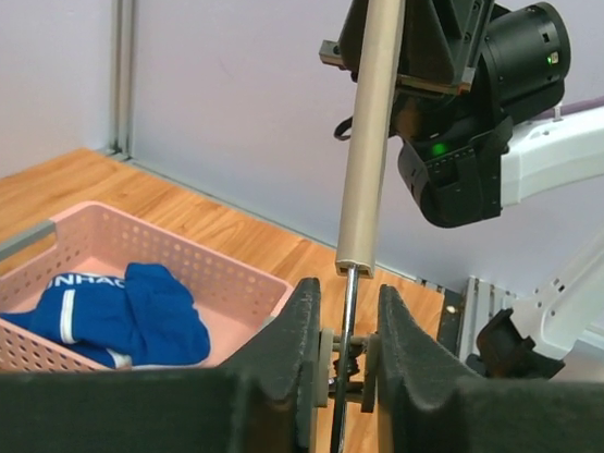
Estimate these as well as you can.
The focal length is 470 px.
<question>How far into the scene is the spot at pixel [545, 258], counting from the camera, in centimeters?</question>
<answer>77.0 centimetres.</answer>
<question>I want to know how far the spot at pixel [292, 198] is from the camera. Give it in centimeters.</question>
<answer>90.4 centimetres.</answer>
<question>How far from the camera would you say the spot at pixel [329, 227] is, in centimeters?</question>
<answer>90.1 centimetres.</answer>
<question>So how far away from us is the spot at pixel [115, 318] in this picture, in centimeters?</question>
<answer>52.9 centimetres.</answer>
<question>Tell me the distance between the spot at pixel [329, 227] and the spot at pixel [545, 258]. Give it in centimeters.</question>
<answer>39.5 centimetres.</answer>
<question>Note to self: check how much farther the spot at pixel [41, 14] is from the camera than the spot at pixel [426, 50]. Give it in centimeters.</question>
<answer>52.9 centimetres.</answer>
<question>Judging from the image, how far is the spot at pixel [468, 83] from the spot at pixel [292, 198], in centimeters?</question>
<answer>69.1 centimetres.</answer>
<question>Tell me how far into the scene the spot at pixel [468, 83] sits, measured from the camera. Give it in centimeters.</question>
<answer>22.0 centimetres.</answer>
